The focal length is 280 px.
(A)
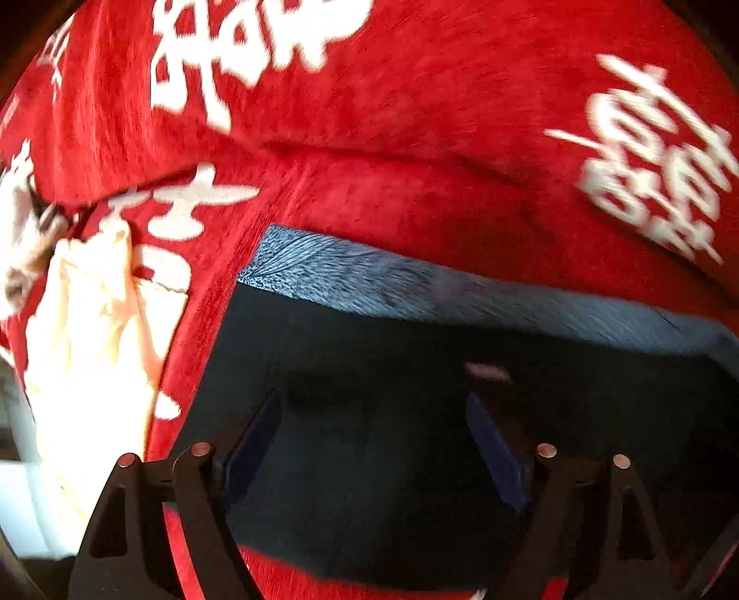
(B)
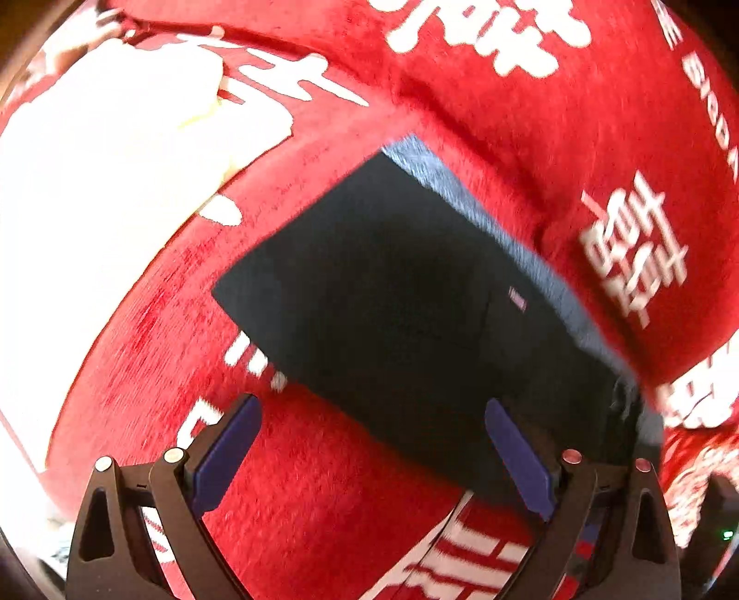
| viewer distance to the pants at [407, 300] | 0.163 m |
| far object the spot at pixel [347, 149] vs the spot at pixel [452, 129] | The spot at pixel [452, 129] |
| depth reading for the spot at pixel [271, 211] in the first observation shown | 0.164 m |
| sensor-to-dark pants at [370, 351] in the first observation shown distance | 0.135 m |
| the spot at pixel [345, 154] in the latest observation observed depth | 0.187 m |
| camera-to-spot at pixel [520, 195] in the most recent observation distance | 0.263 m |
